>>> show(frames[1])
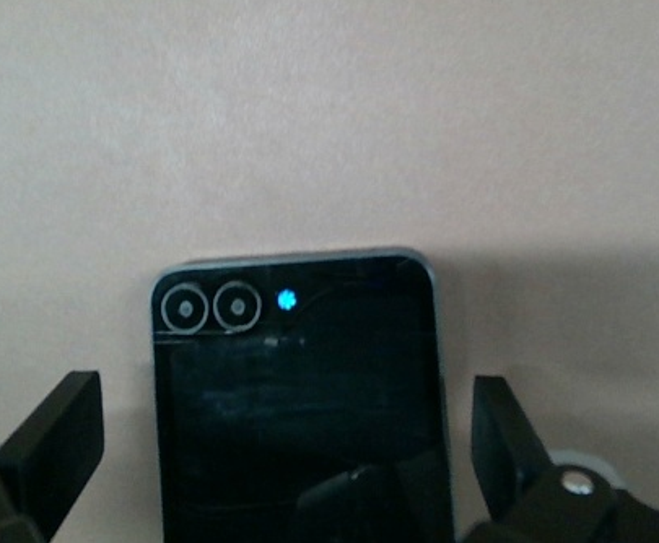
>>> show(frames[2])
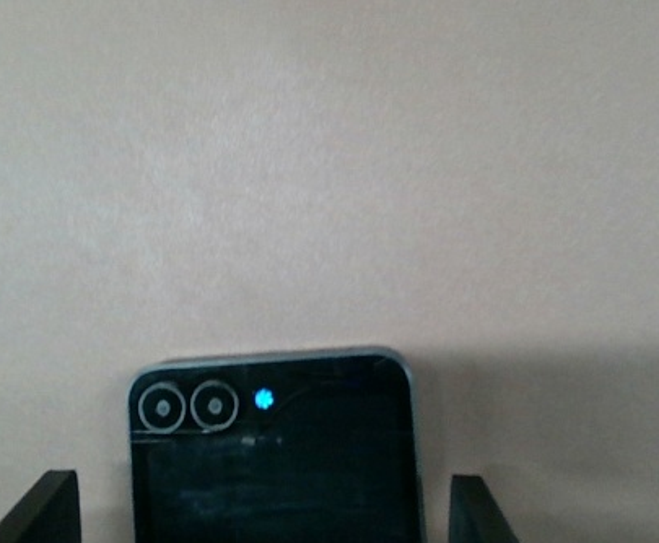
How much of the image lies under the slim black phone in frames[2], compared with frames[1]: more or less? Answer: less
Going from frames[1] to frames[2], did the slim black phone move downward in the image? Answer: yes
